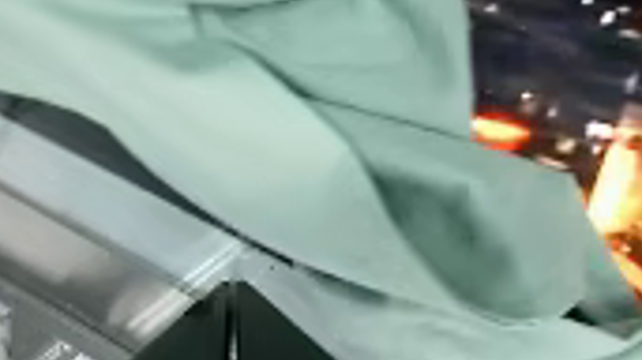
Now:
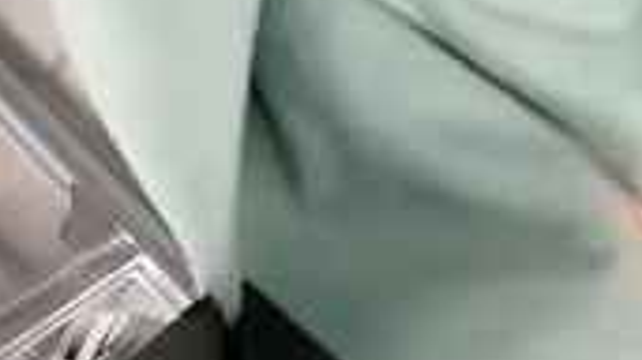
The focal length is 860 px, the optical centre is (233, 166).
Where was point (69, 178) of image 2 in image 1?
[5, 309]
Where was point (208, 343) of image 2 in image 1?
on the gripper
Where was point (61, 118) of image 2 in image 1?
out of view
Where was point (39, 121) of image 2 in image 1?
out of view
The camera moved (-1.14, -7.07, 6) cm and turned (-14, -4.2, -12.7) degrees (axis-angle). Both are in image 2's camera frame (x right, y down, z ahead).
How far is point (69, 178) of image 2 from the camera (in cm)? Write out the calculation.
Same point in image 1: (5, 309)
Lens distortion: small
With the camera's turn undone = (5, 309) rotated by (14, 4.2, 12.7) degrees = (70, 53)
Disparity in y = 53 - 178 = -125 px
Pixels from centre = 53 - 166 = -113 px
Depth = (focal length · move down - pixels from centre · move ahead) / disparity = (860 · (-7.07) - (-113) · 6) / (-125) = (-6080.2 - (-678)) / (-125) = -5402.2 / (-125) = 43.2 cm
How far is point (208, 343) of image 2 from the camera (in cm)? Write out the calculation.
Same point in image 1: it moves with the camera, so can't triangulate
Estimated depth ≈ 15.7 cm
